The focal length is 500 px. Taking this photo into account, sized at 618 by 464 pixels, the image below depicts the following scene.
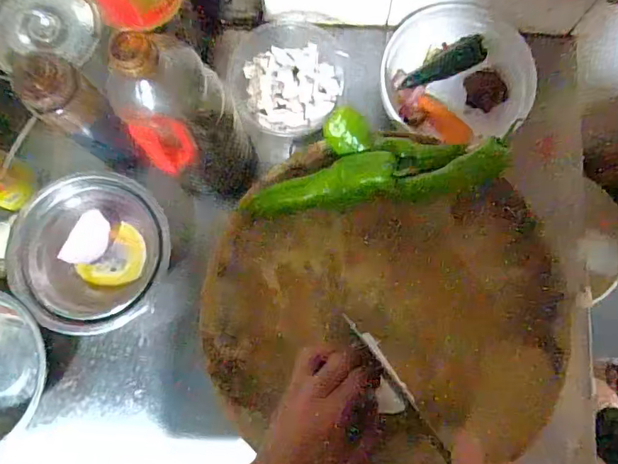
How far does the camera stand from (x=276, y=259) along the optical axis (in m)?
0.55

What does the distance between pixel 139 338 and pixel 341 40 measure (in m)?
0.47

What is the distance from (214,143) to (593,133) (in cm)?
85.6

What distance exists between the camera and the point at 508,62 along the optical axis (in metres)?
0.63

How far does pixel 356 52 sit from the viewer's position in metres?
0.67

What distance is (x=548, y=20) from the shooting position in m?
0.69

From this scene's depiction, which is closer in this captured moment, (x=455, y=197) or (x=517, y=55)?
(x=455, y=197)

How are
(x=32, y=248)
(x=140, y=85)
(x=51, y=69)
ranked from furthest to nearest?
(x=32, y=248) → (x=51, y=69) → (x=140, y=85)

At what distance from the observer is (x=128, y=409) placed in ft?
2.05

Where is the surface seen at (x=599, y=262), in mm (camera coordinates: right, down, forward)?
(636, 66, 1066)

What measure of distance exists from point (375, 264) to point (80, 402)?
398 millimetres

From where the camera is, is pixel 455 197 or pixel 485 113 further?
pixel 485 113

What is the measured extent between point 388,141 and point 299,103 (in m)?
0.14

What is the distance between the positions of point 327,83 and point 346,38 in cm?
10.0

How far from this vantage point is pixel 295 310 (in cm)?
54.6

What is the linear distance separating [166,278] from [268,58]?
307 millimetres

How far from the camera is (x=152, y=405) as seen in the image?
625mm

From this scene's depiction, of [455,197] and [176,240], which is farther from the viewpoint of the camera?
[176,240]

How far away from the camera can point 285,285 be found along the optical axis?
549 mm

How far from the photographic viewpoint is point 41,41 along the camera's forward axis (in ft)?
2.07

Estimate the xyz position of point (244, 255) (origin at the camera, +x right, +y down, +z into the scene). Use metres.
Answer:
(-0.070, 0.026, 0.547)

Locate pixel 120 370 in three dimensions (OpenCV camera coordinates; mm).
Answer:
(-232, 172, 627)

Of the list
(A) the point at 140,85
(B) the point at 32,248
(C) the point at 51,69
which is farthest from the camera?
(B) the point at 32,248
